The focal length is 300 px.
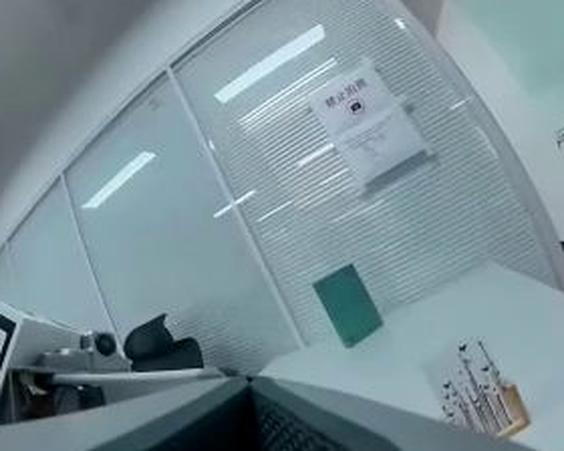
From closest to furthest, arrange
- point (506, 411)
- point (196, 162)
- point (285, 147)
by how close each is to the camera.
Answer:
point (506, 411), point (285, 147), point (196, 162)

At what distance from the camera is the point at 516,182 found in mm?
1052

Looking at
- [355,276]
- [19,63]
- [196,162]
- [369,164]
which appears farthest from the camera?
[19,63]

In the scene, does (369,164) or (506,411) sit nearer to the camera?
(506,411)

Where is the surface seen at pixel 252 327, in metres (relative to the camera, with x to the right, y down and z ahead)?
(-0.138, 0.492, 1.415)

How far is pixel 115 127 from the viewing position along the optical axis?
1.727 meters

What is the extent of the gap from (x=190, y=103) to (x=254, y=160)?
525 mm

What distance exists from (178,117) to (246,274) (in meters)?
0.938

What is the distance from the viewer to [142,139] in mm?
1650

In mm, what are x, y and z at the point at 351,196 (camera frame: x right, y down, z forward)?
(296, -124, 1281)

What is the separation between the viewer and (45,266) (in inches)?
77.31

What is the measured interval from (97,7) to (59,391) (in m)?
2.752

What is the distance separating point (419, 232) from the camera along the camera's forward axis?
1190 mm

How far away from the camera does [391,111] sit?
1.218 m

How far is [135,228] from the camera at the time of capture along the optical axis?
1.650 m

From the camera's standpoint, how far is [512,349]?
1.571 feet

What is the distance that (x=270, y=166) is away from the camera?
139.8 cm

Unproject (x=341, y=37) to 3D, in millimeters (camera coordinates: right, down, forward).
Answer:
(289, -883, 1297)

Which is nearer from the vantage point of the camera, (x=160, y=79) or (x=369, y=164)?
(x=369, y=164)

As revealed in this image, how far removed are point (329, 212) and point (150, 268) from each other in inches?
41.10

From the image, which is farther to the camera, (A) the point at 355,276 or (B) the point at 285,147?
(B) the point at 285,147

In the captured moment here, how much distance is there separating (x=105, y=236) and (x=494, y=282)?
1982 mm

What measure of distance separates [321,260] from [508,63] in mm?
2095
